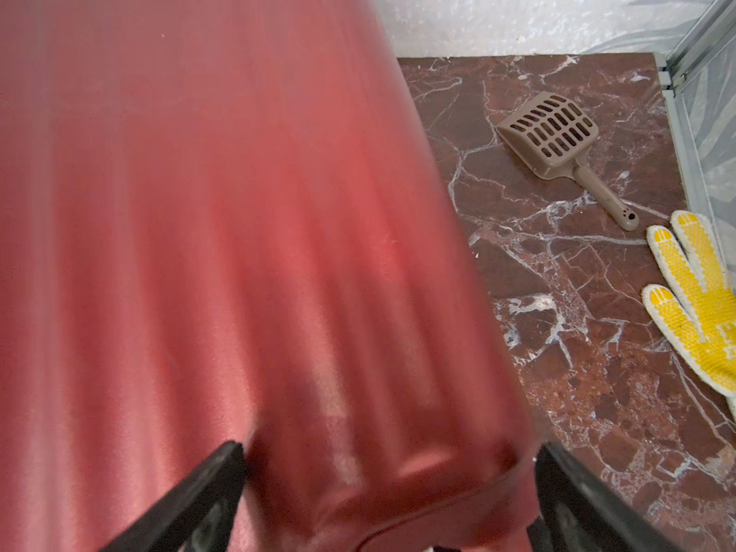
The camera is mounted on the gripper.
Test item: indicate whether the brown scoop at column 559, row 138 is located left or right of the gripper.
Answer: Looks like right.
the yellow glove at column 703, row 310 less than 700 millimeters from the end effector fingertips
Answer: yes
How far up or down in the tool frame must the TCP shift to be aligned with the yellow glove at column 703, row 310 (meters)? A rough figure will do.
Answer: It's 0.09 meters down.
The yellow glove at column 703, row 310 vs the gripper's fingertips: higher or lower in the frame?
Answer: In the frame, the yellow glove at column 703, row 310 appears higher than the gripper's fingertips.
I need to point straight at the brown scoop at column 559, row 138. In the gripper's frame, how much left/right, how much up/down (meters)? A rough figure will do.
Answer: You'd move 0.20 meters right and 0.06 meters up.
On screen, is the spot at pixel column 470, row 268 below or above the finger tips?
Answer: In the picture, the spot at pixel column 470, row 268 is above the finger tips.
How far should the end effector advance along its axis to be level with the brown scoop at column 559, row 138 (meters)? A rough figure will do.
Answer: Looks like 0.34 meters.
